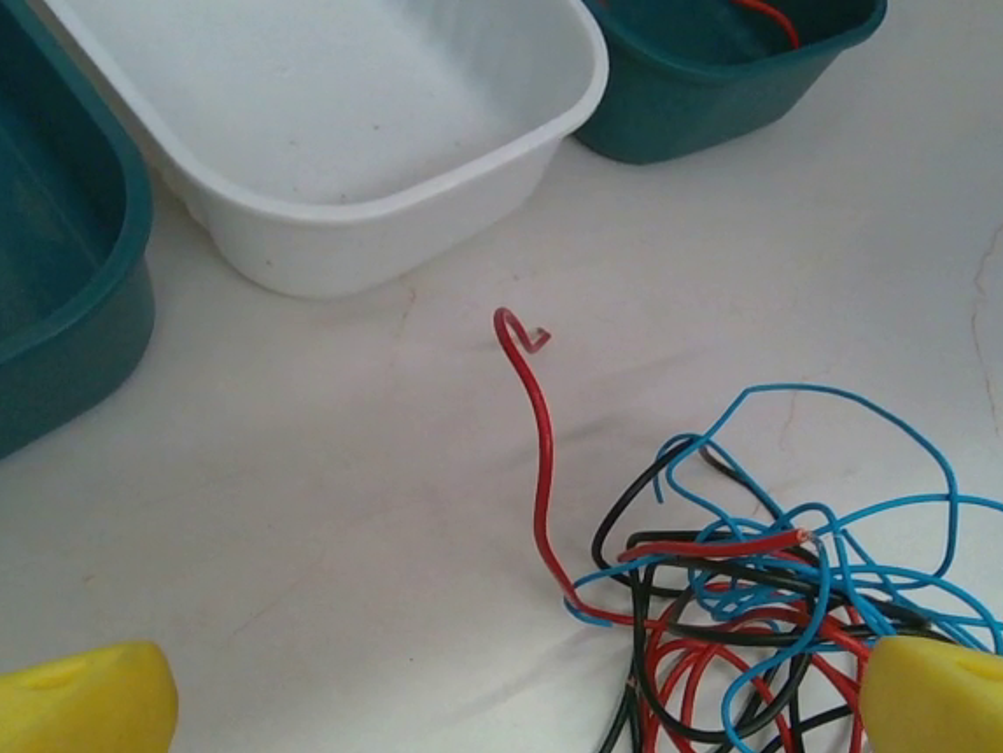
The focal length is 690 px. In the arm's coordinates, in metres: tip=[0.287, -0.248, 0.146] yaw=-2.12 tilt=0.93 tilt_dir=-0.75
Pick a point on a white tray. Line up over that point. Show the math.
White tray: pixel (382, 237)
Where the gripper would land: (408, 721)
Error right in the picture: about -0.022 m
Error up in the picture: about 0.139 m
Picture right, in the arm's axes = (cos(yaw), sin(yaw)) = (cos(-2.12), sin(-2.12)) = (-0.522, -0.853)
Picture up, in the arm's axes = (-sin(yaw), cos(yaw)) = (0.853, -0.522)
Move = error right * picture right + error up * picture up = -0.022 * (-0.522, -0.853) + 0.139 * (0.853, -0.522) = (0.130, -0.054) m
Goal = tip + move = (0.287, -0.248) + (0.130, -0.054) = (0.417, -0.302) m
Distance to move = sqrt(0.130^2 + (-0.054)^2) = 0.141 m
Lined up to begin with (within 0.02 m)? 0.141 >= 0.02, so no
